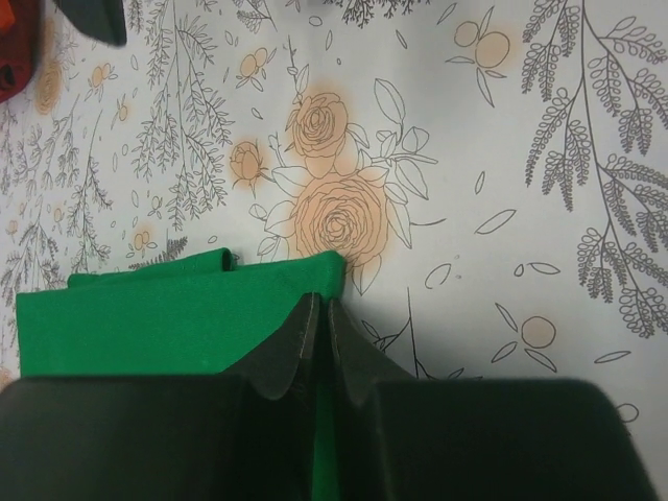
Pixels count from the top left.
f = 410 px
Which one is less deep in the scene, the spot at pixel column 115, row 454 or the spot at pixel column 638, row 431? The spot at pixel column 115, row 454.
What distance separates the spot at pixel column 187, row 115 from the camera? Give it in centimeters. The camera is 20.6 centimeters from the spot at pixel column 187, row 115.
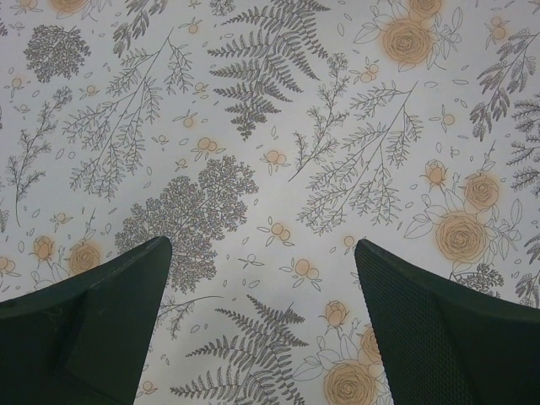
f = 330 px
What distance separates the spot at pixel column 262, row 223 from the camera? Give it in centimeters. The camera is 27.2 centimeters from the spot at pixel column 262, row 223.
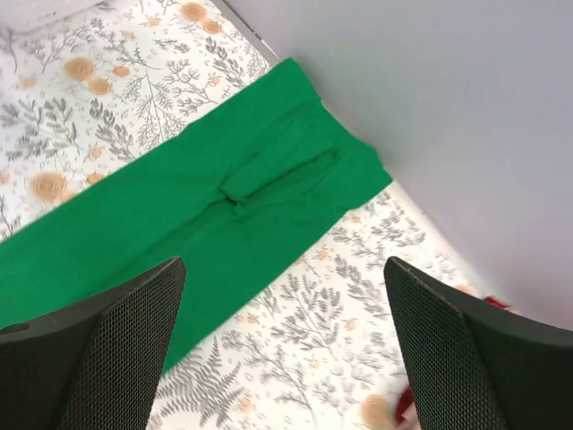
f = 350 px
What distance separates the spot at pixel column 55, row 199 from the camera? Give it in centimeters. The camera is 43.3 centimeters from the spot at pixel column 55, row 199.
